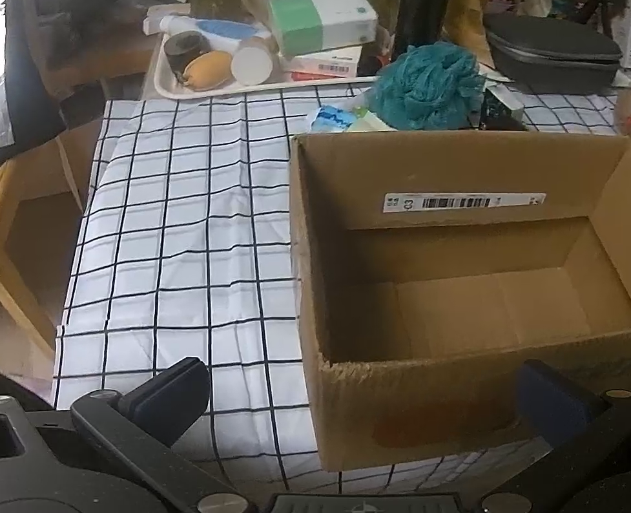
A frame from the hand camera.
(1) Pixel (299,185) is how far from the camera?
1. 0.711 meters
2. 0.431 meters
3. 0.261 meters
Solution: 3.
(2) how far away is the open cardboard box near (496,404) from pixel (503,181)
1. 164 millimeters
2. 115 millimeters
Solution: 1.
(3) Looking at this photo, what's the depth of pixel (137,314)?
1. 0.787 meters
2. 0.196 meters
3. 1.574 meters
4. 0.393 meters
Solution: 4.
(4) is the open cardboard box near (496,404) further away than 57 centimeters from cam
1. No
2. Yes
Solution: 1.
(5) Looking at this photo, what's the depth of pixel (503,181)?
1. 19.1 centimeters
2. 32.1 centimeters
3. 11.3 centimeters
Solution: 2.
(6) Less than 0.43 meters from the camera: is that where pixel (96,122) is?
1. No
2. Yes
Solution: 1.
